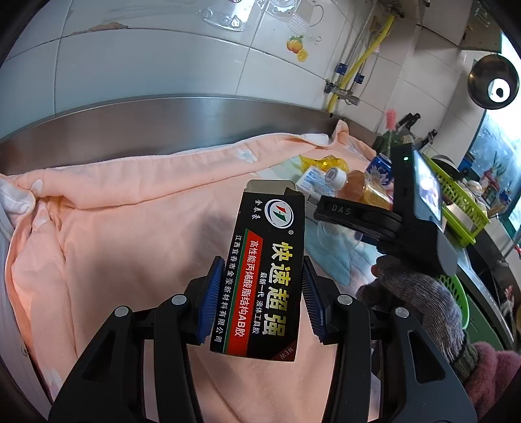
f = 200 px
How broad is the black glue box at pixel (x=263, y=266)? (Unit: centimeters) 4.2 cm
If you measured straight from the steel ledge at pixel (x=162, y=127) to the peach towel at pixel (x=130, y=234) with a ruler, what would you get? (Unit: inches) 6.7 in
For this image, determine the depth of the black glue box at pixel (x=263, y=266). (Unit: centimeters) 10.6 cm
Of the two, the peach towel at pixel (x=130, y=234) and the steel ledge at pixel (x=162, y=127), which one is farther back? the steel ledge
